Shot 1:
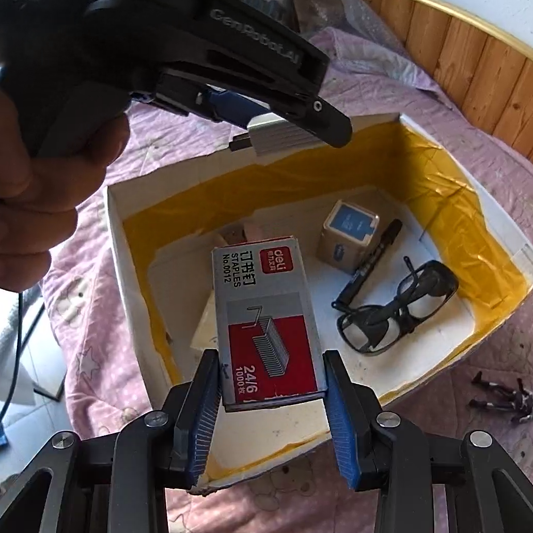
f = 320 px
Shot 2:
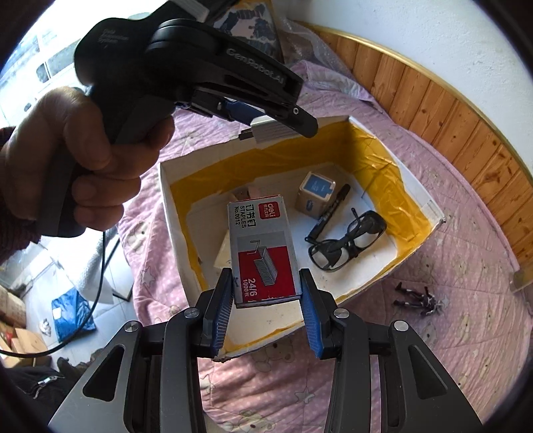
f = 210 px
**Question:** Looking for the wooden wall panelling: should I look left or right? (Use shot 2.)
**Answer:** right

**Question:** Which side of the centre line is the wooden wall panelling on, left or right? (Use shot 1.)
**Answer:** right

